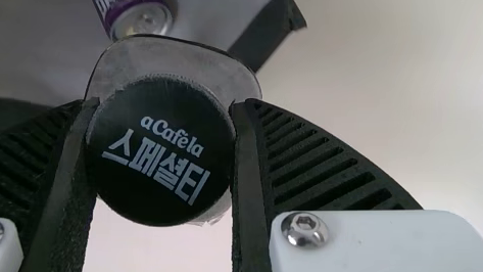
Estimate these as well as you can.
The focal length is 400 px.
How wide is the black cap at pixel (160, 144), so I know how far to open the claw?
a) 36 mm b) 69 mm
a

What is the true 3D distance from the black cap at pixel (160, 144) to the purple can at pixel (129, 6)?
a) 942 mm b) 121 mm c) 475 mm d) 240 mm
d

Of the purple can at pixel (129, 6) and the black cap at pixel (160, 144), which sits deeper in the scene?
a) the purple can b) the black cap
a

